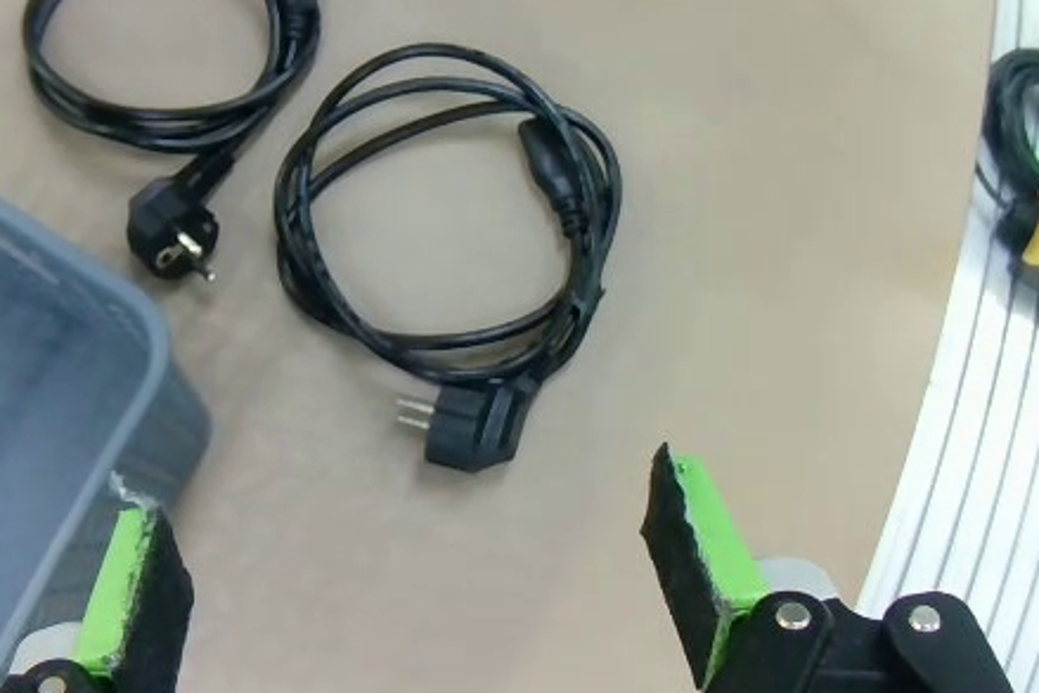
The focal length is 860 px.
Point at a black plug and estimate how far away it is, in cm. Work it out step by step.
Pixel: (472, 424)
Edges: (467, 386), (478, 468)
Apparent size = √((478 − 467)² + (468 − 386)²) = 83 px
Physical size ≈ 3.3 cm
Depth = focal length × physical size ÷ apparent size = 860 × 3.3 ÷ 83 = 34.2 cm
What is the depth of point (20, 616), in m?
0.22
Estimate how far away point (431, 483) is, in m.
0.36
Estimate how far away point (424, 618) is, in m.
0.34
